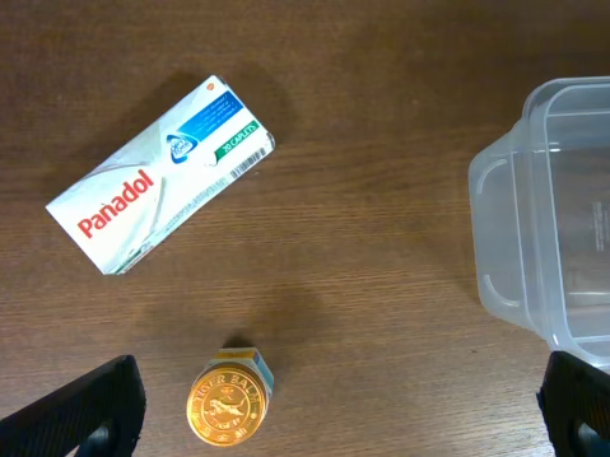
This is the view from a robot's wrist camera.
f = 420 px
How long is the white Panadol box at (125, 205), measured along its longest visible side?
A) 4.7 in
B) 3.2 in
C) 2.2 in
D) 6.7 in
-> A)
I'd like to know the width of the white Panadol box at (125, 205).
A) 3.2 in
B) 2.0 in
C) 1.3 in
D) 0.9 in
-> B)
how far away is the white Panadol box at (125, 205) from the camera in this shot
A) 2.5 in
B) 4.8 in
C) 8.9 in
-> C)
Find the real distance, not the image one, between the white Panadol box at (125, 205) and the small gold-lidded jar at (231, 395).
A) 8.7 in
B) 2.5 in
C) 4.6 in
-> C)
